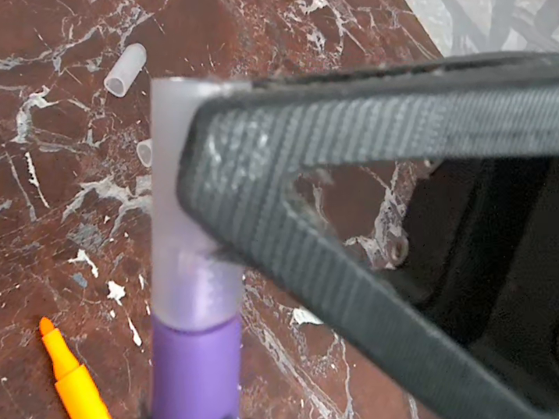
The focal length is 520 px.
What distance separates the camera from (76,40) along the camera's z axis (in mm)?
315

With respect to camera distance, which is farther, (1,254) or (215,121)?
(1,254)

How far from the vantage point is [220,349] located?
0.261 ft

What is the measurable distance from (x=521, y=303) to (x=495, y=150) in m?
0.030

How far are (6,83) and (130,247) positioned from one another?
11.3 cm

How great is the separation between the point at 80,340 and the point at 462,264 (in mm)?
198

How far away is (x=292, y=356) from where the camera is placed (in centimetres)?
33.2

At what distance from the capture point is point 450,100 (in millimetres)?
75

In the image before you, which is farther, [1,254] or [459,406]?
[1,254]

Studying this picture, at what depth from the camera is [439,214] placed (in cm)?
11.6

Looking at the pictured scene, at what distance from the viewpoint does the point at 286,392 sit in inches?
12.52

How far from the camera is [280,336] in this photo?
0.332m

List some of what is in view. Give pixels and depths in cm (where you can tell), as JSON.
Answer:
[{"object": "uncapped orange pen", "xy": [76, 399], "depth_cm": 22.9}, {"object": "loose clear cap", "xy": [126, 69]}, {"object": "slim purple plastic marker pen", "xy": [196, 399], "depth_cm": 7.9}, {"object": "short translucent grey-clear plastic cap", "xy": [191, 281]}]

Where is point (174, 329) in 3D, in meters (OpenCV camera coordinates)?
(-0.016, 0.016, 0.077)

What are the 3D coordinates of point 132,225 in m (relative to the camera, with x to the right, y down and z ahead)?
(-0.085, 0.008, 0.292)

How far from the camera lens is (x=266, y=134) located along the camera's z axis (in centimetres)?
7.2

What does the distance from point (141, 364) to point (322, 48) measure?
1.102 feet

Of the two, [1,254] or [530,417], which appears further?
[1,254]
